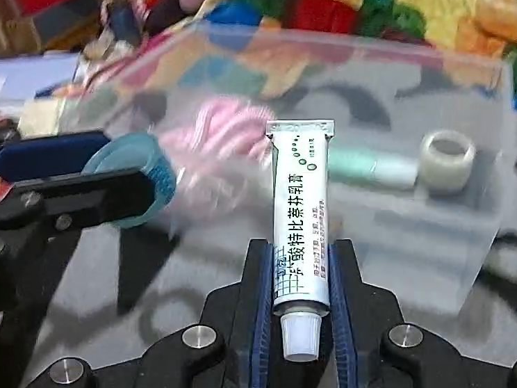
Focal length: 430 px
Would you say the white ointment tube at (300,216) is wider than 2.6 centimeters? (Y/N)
N.
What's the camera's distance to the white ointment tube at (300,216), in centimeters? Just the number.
12.3
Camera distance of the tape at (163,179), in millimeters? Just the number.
160
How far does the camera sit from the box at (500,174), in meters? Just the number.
0.184
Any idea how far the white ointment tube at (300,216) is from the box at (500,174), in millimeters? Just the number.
112
